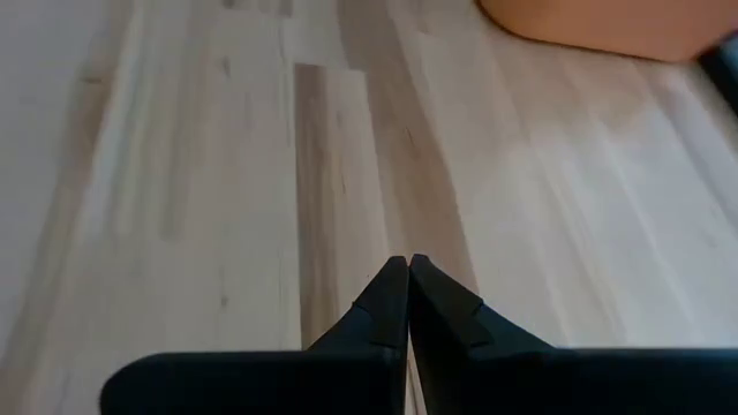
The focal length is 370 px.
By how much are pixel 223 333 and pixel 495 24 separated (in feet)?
0.99

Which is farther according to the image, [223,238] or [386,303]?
[223,238]

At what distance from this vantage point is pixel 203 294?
0.15 metres

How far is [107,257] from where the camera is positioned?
0.481 feet

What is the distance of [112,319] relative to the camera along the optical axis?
0.450ft

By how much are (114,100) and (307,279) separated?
0.13m

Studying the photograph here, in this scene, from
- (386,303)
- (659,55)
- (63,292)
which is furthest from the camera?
(659,55)

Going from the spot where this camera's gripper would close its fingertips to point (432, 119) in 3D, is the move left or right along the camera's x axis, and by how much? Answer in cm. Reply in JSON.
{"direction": "right", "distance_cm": 2.5}

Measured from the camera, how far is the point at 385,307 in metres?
0.07

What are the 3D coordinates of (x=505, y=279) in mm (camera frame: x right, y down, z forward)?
(67, 37, 194)

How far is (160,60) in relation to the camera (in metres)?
0.20

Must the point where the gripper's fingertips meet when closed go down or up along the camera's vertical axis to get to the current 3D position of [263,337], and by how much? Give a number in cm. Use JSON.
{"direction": "down", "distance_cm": 3.3}

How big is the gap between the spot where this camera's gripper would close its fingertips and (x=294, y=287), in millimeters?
72

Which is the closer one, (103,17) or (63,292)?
(63,292)

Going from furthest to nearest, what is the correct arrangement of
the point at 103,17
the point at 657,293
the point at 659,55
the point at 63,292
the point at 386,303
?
the point at 659,55 → the point at 657,293 → the point at 103,17 → the point at 63,292 → the point at 386,303

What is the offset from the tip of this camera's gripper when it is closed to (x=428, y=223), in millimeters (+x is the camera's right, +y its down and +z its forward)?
(17, -10, 88)

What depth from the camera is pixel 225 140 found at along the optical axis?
0.19 meters

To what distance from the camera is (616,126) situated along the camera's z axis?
287 millimetres

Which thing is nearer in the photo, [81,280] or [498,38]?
[81,280]

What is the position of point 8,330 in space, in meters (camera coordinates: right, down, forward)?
(-0.126, 0.042, 0.128)

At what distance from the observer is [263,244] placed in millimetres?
166

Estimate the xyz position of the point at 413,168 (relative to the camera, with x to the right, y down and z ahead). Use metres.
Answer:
(0.021, -0.022, 0.211)

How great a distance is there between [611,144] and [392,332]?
11.06 inches

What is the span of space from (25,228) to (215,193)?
0.227ft

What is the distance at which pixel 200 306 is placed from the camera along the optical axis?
0.485ft

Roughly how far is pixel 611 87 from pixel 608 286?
7.47 inches

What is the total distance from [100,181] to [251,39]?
0.386ft
